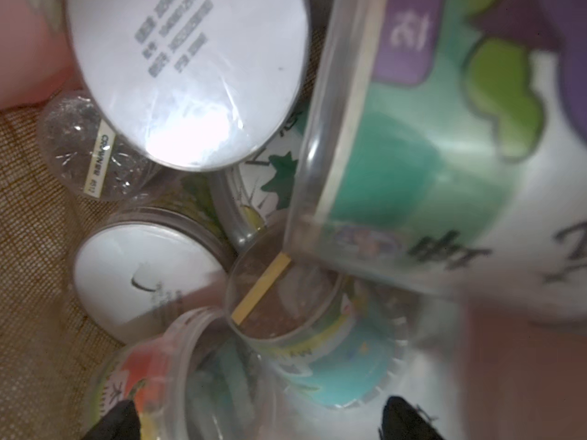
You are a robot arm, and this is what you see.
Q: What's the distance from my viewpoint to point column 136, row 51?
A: 86 millimeters
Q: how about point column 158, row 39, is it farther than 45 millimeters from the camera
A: Yep
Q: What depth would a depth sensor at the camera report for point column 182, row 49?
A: 85 millimeters
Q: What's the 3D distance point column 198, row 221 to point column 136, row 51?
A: 75 millimeters
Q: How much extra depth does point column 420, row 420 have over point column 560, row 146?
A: 24 millimeters
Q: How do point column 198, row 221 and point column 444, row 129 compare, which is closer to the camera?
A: Point column 444, row 129
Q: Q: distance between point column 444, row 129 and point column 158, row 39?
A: 76 millimeters
